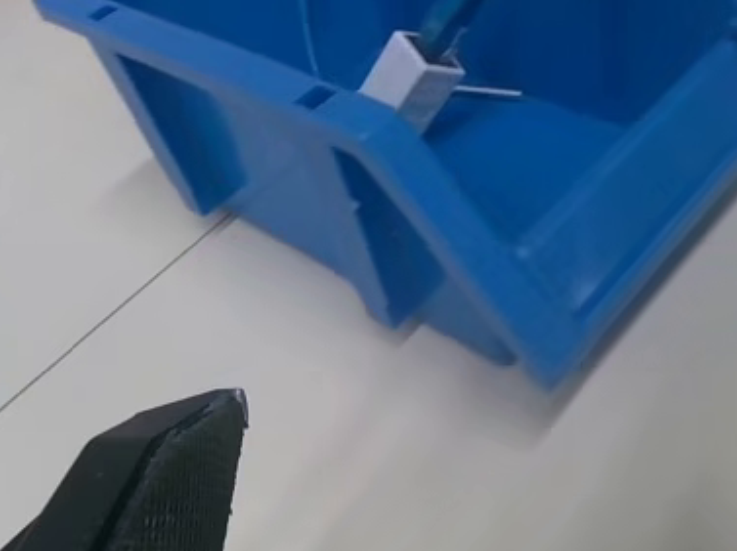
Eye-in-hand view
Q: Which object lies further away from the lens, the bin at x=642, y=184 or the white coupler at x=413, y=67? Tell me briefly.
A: I think the white coupler.
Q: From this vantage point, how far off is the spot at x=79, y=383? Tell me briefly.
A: Depth: 248 mm.
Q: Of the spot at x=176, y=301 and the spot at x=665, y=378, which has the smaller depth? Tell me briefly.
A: The spot at x=665, y=378 is in front.
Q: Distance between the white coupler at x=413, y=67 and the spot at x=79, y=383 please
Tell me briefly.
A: 145 mm or so.
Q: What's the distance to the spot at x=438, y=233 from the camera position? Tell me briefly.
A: The depth is 157 mm.
